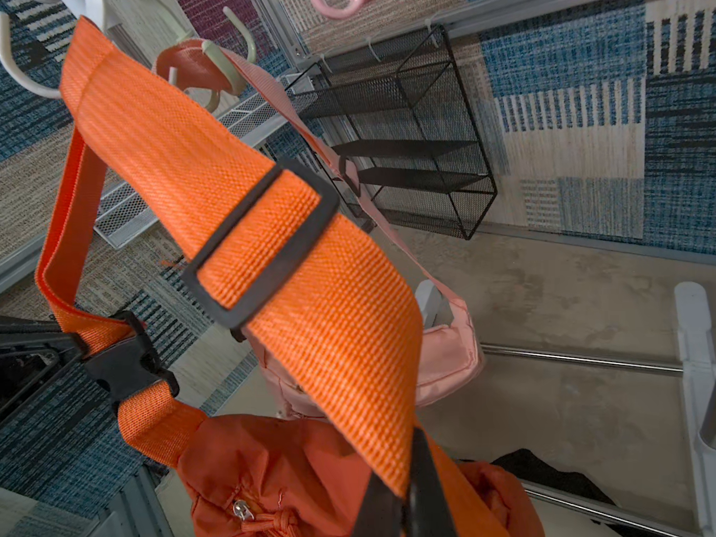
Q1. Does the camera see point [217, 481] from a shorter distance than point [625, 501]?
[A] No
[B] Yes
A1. B

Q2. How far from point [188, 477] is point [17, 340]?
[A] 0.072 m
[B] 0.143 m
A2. B

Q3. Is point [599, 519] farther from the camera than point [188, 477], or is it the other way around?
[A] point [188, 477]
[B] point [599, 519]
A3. B

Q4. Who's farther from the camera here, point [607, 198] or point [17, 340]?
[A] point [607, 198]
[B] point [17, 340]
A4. A

